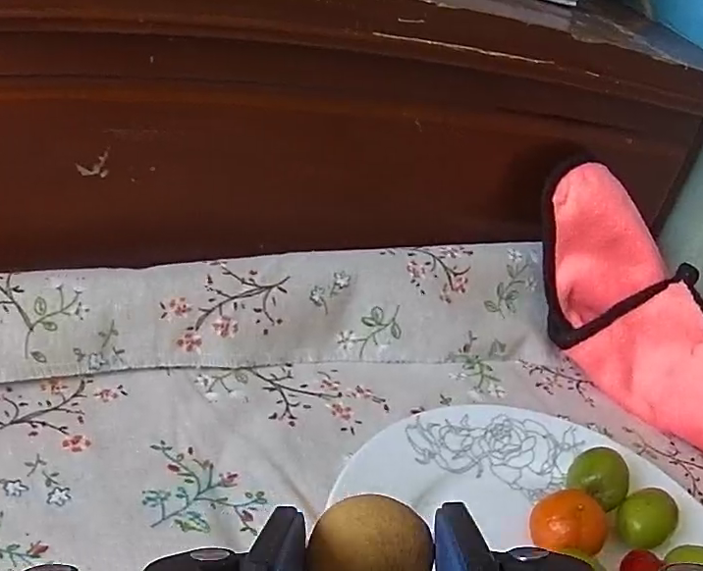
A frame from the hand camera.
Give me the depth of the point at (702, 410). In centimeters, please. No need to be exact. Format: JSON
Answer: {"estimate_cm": 38}
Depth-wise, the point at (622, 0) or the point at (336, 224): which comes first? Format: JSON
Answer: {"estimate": "point at (336, 224)"}
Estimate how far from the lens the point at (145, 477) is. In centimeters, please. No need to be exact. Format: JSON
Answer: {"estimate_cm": 28}
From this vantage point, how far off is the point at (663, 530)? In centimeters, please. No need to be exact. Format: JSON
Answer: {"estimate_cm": 29}
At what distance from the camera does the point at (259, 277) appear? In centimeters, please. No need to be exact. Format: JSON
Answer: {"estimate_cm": 35}
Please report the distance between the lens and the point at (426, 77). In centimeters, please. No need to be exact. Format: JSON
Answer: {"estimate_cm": 35}
